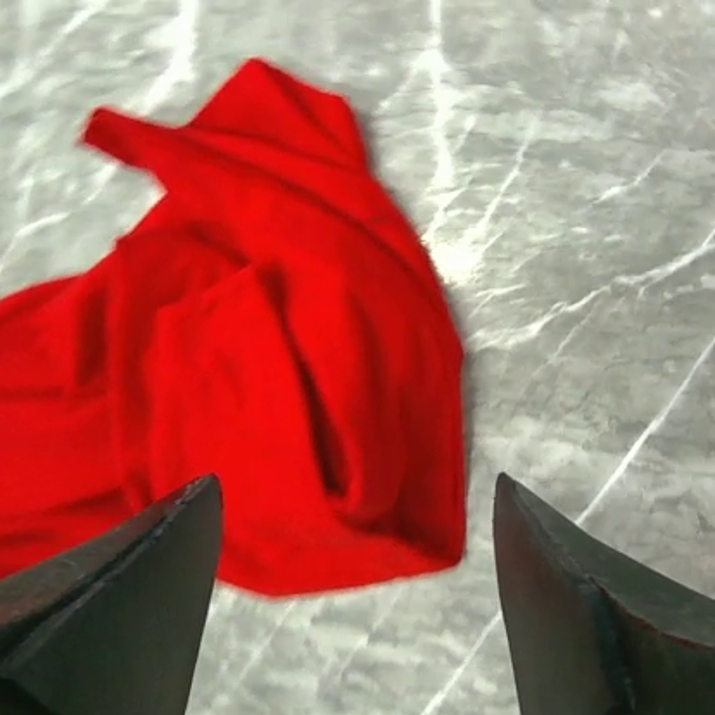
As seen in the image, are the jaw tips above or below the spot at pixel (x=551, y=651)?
above

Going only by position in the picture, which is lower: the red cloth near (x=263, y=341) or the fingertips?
the fingertips

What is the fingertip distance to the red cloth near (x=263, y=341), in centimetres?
11.6cm

